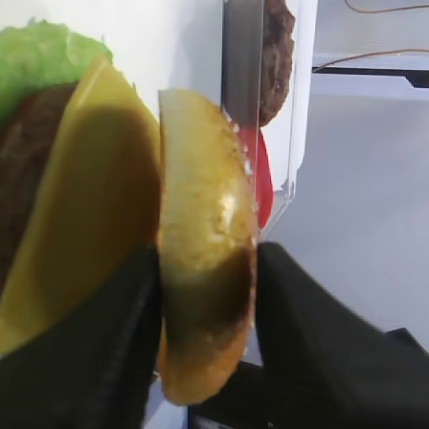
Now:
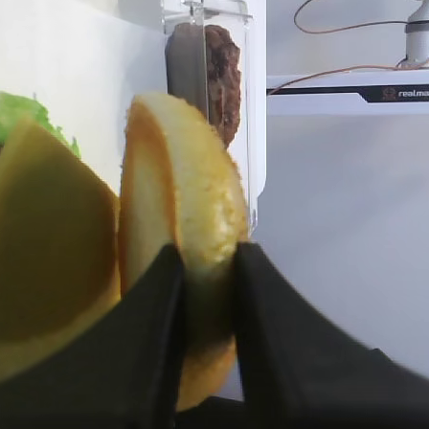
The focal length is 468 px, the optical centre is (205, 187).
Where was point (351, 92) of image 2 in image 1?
[398, 75]
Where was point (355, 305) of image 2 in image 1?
[380, 293]
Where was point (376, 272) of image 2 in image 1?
[405, 262]
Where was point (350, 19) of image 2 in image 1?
[404, 0]
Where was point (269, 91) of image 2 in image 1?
[314, 69]
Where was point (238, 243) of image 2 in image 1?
moved
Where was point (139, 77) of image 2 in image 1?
[195, 39]
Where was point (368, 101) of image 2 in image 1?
[414, 85]
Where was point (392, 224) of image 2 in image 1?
[426, 215]
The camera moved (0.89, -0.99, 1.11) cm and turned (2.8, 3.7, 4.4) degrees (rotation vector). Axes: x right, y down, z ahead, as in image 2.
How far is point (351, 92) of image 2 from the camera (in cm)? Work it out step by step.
In image 1: (398, 75)
Lens distortion: small
Without the rotation = (398, 75) rotated by (-2.8, -3.7, -4.4) degrees = (354, 88)
Parallax in y = 88 - 92 = -4 px, too small to triangulate
Depth ≈ 113.8 cm
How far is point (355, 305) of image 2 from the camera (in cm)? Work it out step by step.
In image 1: (380, 293)
Lens distortion: small
Without the rotation = (380, 293) rotated by (-2.8, -3.7, -4.4) degrees = (356, 302)
Parallax in y = 302 - 305 = -3 px, too small to triangulate
Depth ≈ 181.8 cm
